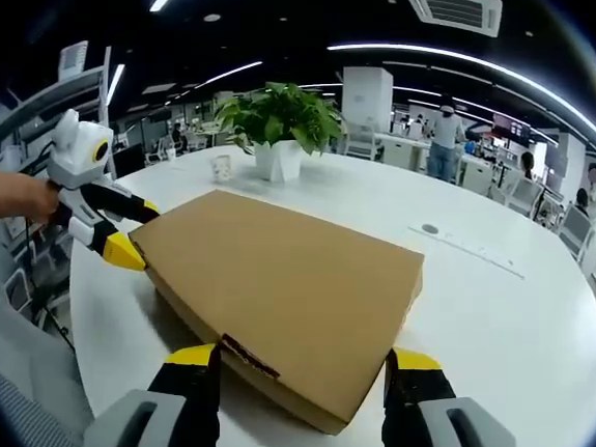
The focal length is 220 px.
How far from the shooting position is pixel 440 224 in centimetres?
43.1

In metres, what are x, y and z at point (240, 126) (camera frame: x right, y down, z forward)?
(-0.167, -0.292, 0.589)

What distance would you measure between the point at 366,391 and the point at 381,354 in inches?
0.86

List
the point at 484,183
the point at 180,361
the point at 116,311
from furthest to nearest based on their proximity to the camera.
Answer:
1. the point at 484,183
2. the point at 116,311
3. the point at 180,361

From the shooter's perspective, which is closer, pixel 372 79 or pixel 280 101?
pixel 280 101

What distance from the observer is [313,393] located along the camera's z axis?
7.2 cm

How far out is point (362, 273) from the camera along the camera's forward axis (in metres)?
0.140

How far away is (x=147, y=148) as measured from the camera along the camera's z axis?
480.1 cm

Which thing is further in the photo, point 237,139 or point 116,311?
point 237,139

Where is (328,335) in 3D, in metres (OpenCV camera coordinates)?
(0.015, 0.056, 0.099)

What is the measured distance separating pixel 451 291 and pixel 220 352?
0.983ft

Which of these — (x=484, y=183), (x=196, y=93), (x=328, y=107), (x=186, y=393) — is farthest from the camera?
(x=196, y=93)

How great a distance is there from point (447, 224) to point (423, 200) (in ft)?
0.477

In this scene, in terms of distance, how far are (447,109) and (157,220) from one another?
2.831 metres

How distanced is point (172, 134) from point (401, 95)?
650.5 centimetres

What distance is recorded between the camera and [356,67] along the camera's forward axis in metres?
4.370

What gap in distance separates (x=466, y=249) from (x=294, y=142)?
1.705 feet

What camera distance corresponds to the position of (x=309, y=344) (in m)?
0.095

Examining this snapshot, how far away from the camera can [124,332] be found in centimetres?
18.1

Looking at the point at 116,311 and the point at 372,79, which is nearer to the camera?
the point at 116,311

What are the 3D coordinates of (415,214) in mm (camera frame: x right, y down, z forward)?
(280, -28, 474)

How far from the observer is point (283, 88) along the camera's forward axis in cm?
47.2

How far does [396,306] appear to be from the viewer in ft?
0.374
